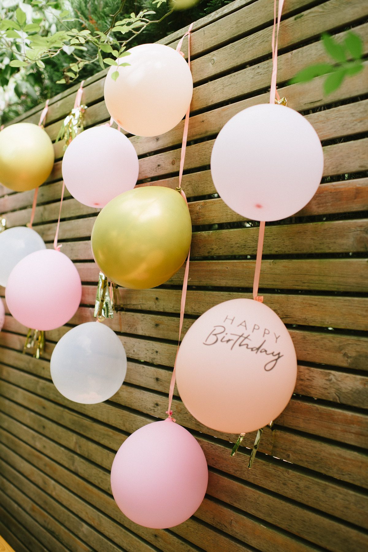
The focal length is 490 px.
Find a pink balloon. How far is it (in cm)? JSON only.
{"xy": [236, 366], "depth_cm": 100.9}
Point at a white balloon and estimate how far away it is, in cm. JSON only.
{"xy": [267, 162], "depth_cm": 101.1}
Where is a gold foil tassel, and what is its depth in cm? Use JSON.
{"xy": [103, 299], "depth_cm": 158.0}
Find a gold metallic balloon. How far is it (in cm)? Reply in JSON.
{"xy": [142, 236], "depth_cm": 116.8}
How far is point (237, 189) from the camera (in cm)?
105.4
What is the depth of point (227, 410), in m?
1.017
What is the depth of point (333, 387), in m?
1.146
